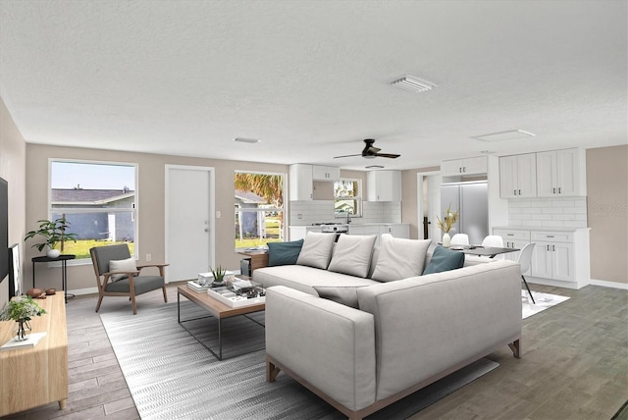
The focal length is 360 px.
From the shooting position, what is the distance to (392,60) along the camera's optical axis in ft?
8.20

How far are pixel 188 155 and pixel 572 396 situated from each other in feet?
20.2

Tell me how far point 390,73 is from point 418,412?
7.67 ft

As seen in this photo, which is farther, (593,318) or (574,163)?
(574,163)

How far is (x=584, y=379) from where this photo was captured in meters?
2.69

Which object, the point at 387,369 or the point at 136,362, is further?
the point at 136,362

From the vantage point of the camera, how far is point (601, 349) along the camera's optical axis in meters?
3.24

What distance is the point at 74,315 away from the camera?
4465 mm

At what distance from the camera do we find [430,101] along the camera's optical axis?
3.44m

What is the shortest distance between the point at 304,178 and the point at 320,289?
548cm

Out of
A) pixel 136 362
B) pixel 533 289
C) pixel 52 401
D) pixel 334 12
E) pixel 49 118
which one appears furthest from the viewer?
pixel 533 289

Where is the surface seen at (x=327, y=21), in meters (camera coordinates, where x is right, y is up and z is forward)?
(0.07, 1.03, 1.97)

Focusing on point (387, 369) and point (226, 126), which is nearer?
point (387, 369)

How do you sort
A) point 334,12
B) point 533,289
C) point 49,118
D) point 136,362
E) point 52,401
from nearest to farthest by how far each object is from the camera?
point 334,12 → point 52,401 → point 136,362 → point 49,118 → point 533,289

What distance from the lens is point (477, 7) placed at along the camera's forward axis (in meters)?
1.84

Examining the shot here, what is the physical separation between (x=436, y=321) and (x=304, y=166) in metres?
5.75

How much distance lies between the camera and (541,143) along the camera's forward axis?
5688 millimetres

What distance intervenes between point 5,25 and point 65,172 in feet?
13.9

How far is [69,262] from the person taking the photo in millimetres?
5516

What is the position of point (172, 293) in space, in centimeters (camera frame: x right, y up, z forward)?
(-221, -131, 566)

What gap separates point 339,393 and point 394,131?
350cm

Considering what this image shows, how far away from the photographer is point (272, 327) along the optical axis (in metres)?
2.60

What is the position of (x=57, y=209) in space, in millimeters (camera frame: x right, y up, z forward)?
(-3877, 7, 5480)
